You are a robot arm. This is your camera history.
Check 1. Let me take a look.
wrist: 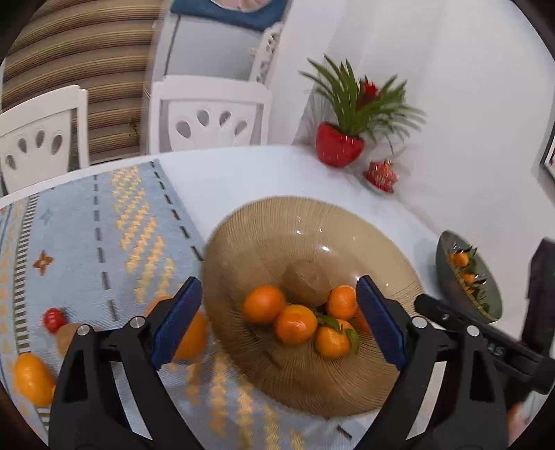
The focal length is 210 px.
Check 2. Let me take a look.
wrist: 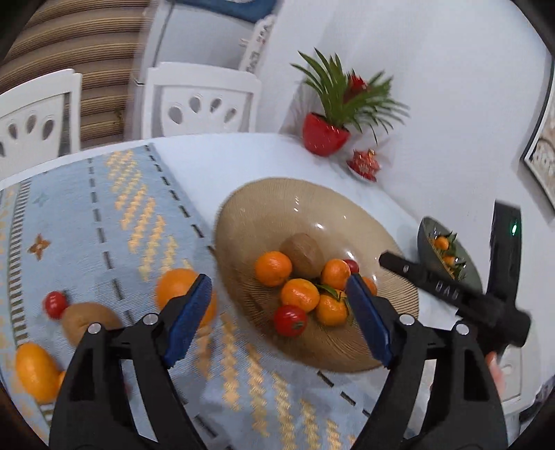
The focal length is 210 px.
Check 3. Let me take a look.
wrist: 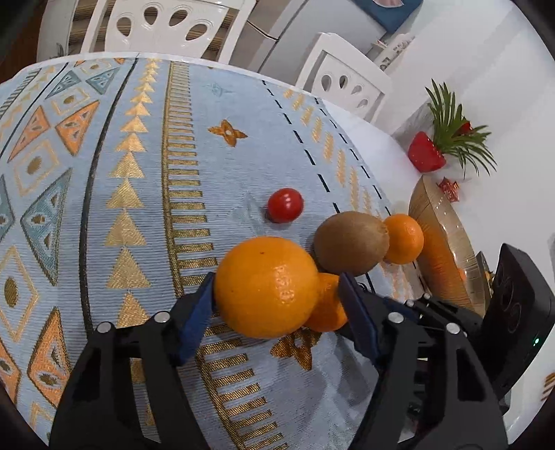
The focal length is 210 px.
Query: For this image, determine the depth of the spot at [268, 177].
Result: Roughly 19.8 centimeters.
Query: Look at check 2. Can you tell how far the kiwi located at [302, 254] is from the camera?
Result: Roughly 24.7 centimeters.
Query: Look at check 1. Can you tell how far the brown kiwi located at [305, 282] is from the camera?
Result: Roughly 22.2 centimeters.
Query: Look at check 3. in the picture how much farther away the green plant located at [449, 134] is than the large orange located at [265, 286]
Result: Roughly 40.6 centimeters.
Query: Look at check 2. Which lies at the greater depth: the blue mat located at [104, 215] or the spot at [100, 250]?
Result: The blue mat located at [104, 215].
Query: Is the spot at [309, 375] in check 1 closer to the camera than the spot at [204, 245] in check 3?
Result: No.
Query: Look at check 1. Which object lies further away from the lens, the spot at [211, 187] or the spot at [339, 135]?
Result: The spot at [339, 135].
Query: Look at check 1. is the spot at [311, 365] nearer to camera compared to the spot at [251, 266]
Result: Yes.
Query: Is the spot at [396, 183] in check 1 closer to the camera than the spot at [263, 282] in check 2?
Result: No.
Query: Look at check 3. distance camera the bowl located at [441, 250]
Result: Roughly 19.5 centimeters.
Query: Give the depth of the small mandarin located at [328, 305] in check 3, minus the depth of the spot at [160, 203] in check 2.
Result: -15.7 centimeters.
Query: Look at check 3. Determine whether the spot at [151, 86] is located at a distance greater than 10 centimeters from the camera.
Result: Yes.
